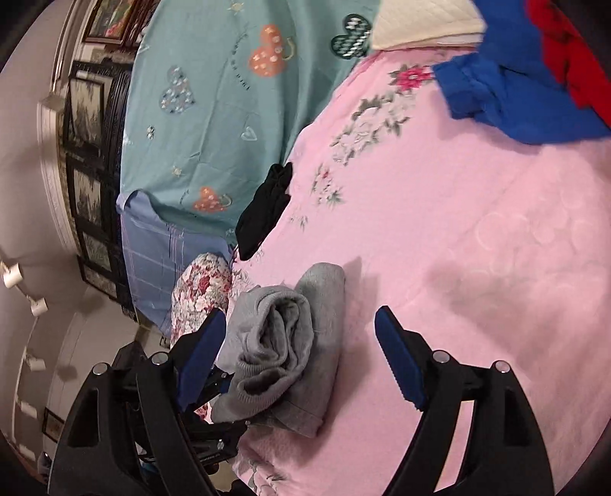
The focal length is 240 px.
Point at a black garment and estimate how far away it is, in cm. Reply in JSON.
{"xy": [262, 214], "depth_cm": 63.5}
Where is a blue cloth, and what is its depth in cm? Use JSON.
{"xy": [157, 250], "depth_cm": 106.8}
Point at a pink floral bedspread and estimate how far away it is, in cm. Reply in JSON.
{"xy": [480, 235], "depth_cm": 13.5}
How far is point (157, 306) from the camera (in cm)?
152.5
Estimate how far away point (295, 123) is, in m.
0.604
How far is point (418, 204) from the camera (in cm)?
20.9
